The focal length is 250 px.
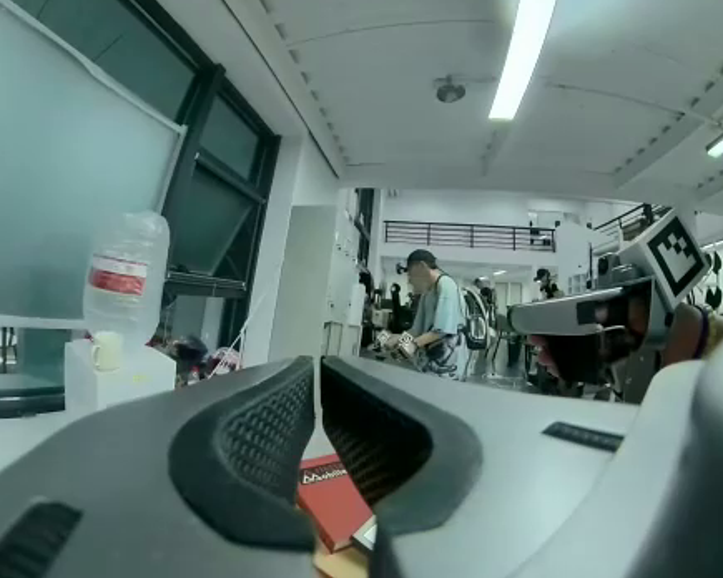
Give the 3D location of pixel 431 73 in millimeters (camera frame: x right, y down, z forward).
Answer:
(612, -1575, 1492)

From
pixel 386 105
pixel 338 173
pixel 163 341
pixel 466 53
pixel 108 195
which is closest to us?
pixel 108 195

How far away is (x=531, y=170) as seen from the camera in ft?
8.730

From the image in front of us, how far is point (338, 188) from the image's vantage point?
10.399 feet

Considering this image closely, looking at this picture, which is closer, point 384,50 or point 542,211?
point 384,50

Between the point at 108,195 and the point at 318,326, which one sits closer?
the point at 108,195

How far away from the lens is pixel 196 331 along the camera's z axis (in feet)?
6.378

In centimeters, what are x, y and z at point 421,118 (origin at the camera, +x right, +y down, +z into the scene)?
(62.9, -156.0, 204.9)

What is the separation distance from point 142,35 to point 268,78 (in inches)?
35.05

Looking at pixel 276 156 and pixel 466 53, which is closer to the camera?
pixel 466 53

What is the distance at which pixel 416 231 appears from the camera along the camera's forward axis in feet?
19.928

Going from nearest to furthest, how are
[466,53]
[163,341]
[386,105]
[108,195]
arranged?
[108,195] < [466,53] < [163,341] < [386,105]

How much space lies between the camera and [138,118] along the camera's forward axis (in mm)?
764

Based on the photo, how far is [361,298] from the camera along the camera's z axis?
2892 mm

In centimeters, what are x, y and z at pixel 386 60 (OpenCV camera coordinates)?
(26.4, -162.1, 138.8)

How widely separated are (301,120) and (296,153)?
0.318 meters

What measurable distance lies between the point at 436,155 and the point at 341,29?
72.52 inches

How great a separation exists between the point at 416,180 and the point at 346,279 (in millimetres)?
1632

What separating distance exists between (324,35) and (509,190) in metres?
2.619

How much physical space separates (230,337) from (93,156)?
5.352 feet

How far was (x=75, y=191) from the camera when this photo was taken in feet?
1.925

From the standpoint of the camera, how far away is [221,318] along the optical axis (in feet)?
6.340

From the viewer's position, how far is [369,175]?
303.3cm
